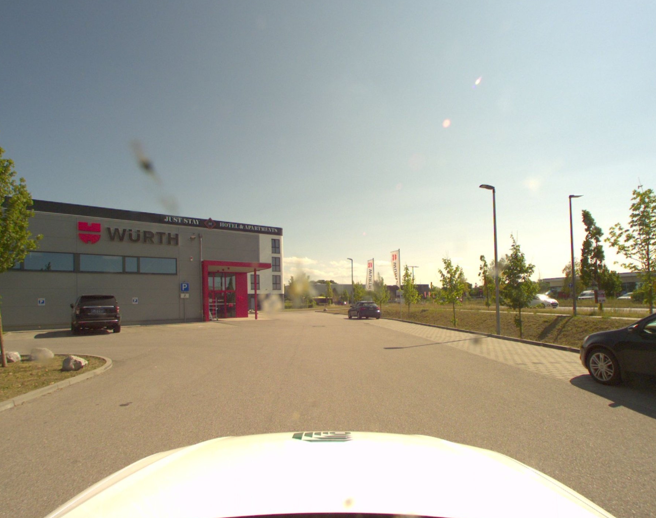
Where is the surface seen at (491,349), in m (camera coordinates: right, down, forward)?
(4.68, 2.58, 10.18)

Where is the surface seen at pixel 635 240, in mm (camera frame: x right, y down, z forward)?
(10895, -612, 13202)

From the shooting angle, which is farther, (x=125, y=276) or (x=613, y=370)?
(x=125, y=276)

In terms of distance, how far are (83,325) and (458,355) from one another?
16262 mm

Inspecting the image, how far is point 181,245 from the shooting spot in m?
25.0

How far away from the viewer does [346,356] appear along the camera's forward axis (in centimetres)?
920

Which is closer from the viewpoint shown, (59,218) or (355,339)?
(355,339)

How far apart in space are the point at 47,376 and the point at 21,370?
1.06 m

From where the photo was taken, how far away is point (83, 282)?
2122 centimetres

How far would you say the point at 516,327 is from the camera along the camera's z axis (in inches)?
917

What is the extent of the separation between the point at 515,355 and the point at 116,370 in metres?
9.68

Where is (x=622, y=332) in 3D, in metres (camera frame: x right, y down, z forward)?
(4.69, 1.18, 5.77)

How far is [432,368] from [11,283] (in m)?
23.1

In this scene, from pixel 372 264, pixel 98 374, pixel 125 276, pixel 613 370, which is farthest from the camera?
pixel 372 264

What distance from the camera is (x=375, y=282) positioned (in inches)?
1589

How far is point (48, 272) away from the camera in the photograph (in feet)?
66.6

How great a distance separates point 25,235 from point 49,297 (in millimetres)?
14942

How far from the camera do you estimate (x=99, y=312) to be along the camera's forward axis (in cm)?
1646

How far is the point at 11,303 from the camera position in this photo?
19.1 meters

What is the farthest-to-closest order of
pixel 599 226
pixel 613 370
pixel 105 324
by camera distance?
pixel 599 226, pixel 105 324, pixel 613 370

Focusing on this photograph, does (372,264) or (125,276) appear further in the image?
(372,264)

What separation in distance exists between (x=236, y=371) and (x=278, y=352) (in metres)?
2.77

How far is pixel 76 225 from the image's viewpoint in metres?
21.4
